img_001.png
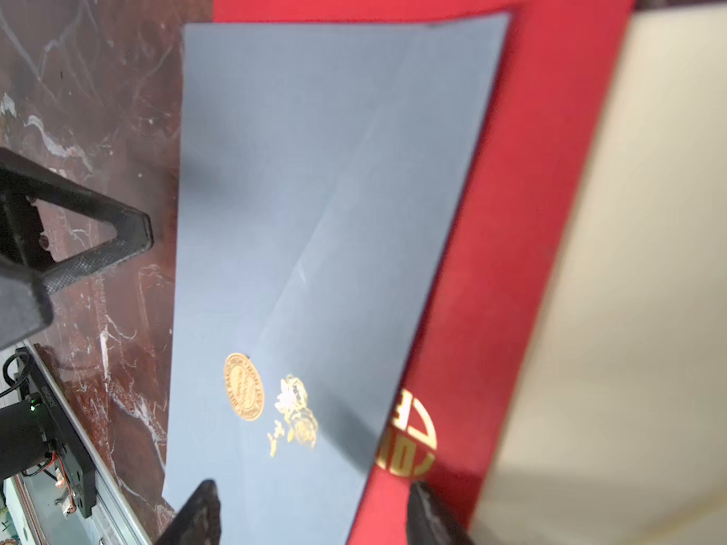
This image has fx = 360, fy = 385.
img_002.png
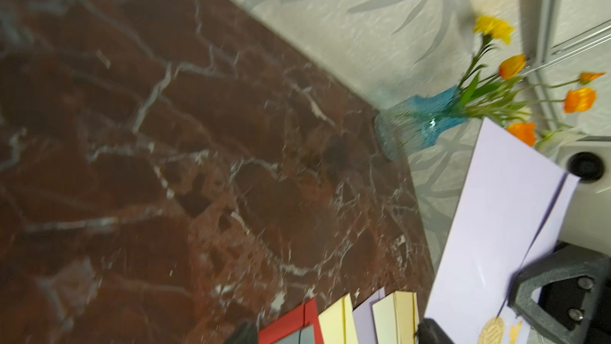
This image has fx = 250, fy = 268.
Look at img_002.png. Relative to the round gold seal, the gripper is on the left.
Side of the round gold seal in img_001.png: left.
